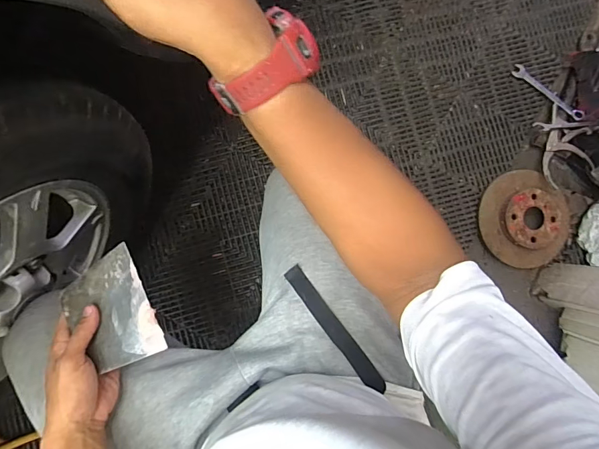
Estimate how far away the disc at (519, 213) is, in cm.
90.8
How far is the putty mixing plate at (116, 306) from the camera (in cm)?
46.7
